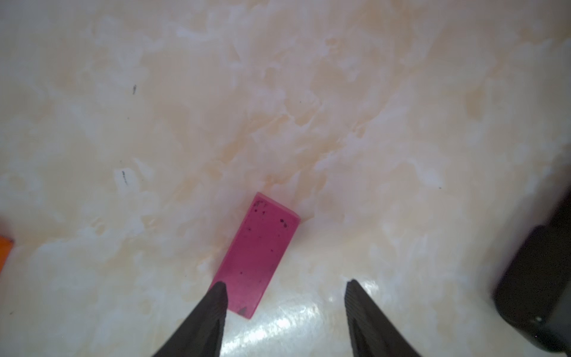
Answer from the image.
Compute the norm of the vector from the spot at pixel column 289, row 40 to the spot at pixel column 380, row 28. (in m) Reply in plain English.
The spot at pixel column 289, row 40 and the spot at pixel column 380, row 28 are 0.057 m apart.
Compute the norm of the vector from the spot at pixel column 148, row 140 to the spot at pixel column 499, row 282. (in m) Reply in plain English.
The spot at pixel column 148, row 140 and the spot at pixel column 499, row 282 are 0.243 m apart.
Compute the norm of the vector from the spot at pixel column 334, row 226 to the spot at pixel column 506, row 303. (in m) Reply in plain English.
The spot at pixel column 334, row 226 and the spot at pixel column 506, row 303 are 0.119 m apart.
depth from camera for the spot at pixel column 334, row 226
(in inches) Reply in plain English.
Measured from the camera, the spot at pixel column 334, row 226 is 5.0 in away.
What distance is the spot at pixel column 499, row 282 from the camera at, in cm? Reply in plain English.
Measured from the camera, the spot at pixel column 499, row 282 is 13.6 cm away.
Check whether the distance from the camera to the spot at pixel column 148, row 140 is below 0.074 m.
No.
